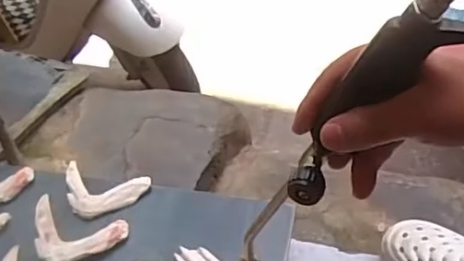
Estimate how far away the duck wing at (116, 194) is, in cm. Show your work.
Opposite edges: (66, 169), (150, 187)
Physical size ≈ 11.7 cm
Size in the image = √((150 − 66)² + (187 − 169)²) = 86 px
Focal length ≈ 580 px
Distance = focal length × physical size / size in the image = 580 × 11.7 / 86 = 78.9 cm
